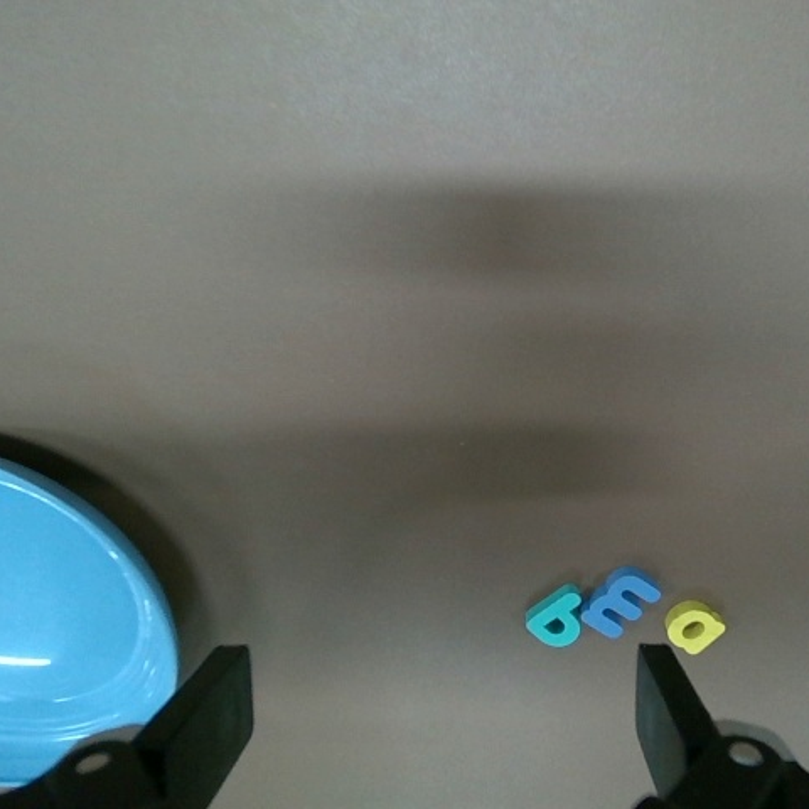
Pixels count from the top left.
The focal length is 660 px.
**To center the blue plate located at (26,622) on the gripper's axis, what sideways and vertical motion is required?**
218 millimetres to the left, 56 millimetres down

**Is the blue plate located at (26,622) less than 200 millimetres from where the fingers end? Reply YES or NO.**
NO

